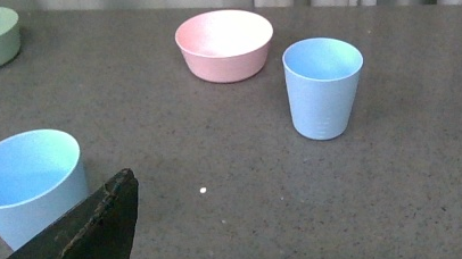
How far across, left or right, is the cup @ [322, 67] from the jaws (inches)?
1.1 right
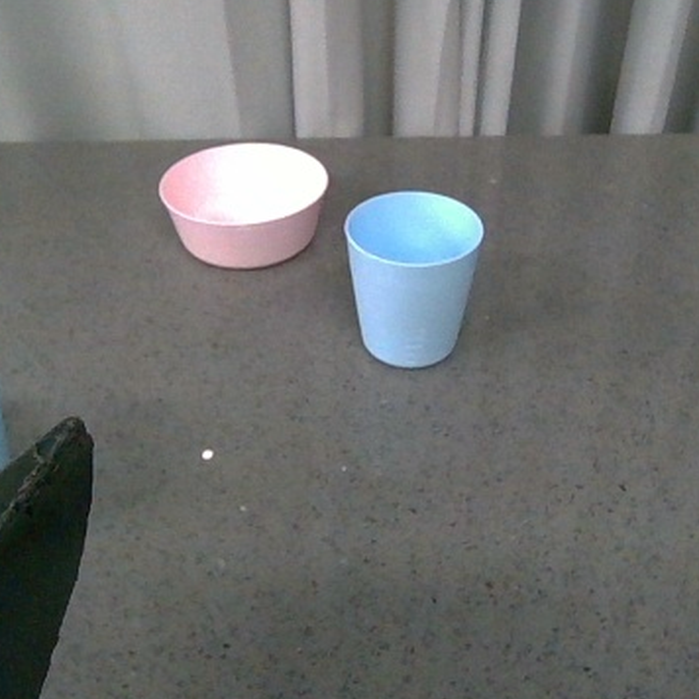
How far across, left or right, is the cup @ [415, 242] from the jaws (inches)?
1.2 right
